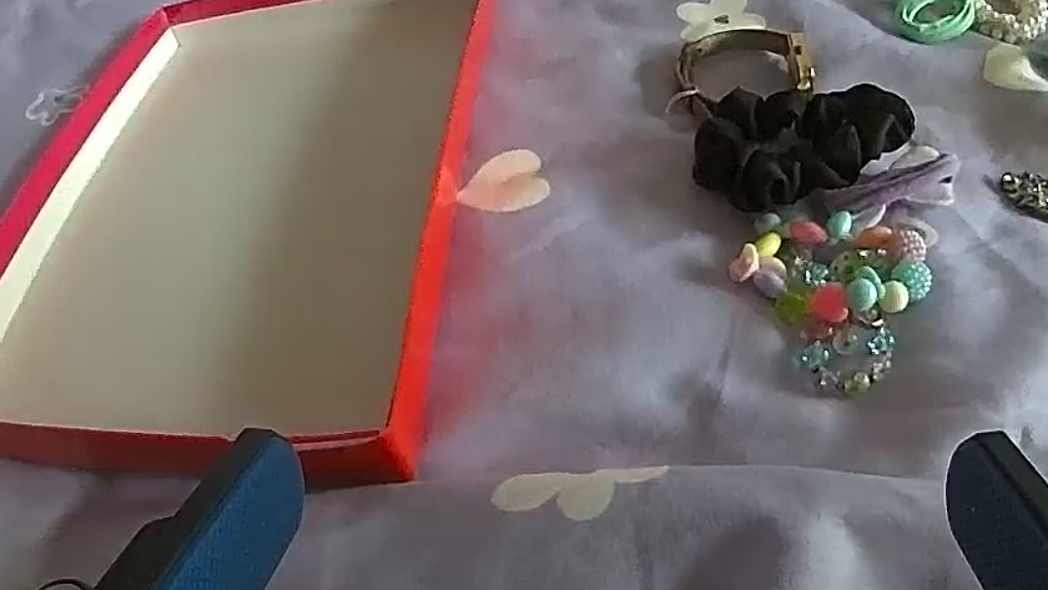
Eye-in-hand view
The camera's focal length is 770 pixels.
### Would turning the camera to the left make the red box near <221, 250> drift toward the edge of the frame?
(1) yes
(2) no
(2) no

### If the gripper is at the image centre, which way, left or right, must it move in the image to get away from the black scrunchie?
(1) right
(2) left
(2) left

